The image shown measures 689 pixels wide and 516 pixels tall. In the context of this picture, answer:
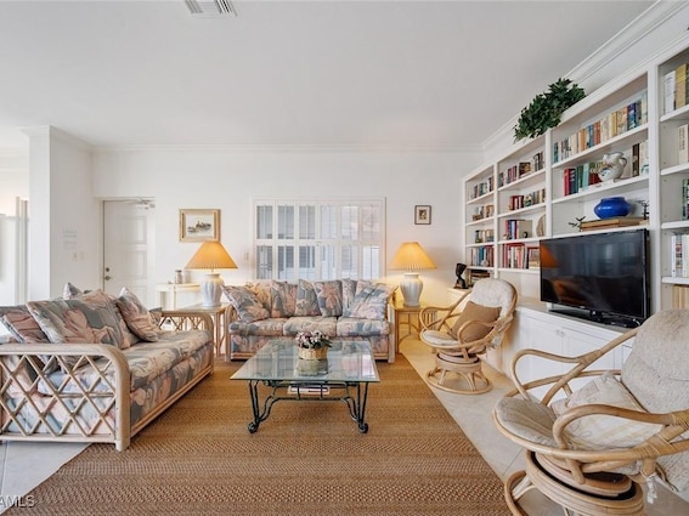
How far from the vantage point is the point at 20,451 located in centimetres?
185

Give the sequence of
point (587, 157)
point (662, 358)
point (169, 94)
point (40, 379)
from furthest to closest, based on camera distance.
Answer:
point (169, 94)
point (587, 157)
point (40, 379)
point (662, 358)

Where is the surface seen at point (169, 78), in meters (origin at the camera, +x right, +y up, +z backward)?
(-1.49, 1.53, -2.72)

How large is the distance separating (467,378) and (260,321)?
2.14 m

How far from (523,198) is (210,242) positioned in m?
3.62

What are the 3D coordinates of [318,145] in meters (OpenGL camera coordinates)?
(-0.35, 1.52, -4.33)

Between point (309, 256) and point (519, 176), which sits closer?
point (519, 176)

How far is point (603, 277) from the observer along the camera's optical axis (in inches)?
81.8

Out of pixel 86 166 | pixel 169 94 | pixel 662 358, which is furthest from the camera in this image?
pixel 86 166

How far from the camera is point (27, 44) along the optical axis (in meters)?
2.29

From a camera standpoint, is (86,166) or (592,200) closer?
(592,200)

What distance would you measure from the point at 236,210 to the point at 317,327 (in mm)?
2141

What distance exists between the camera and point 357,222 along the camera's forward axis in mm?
4456

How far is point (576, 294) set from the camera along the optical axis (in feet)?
7.57

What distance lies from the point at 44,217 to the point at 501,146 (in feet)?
18.6

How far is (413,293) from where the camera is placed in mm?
3932

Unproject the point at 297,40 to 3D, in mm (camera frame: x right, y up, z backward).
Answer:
(-333, 1523, -2248)

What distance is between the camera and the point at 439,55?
2422mm

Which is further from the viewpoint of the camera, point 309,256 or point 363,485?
point 309,256

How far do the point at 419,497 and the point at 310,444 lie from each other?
675 millimetres

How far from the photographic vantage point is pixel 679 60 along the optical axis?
176 cm

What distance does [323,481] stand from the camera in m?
1.62

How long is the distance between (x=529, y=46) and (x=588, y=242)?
57.6 inches
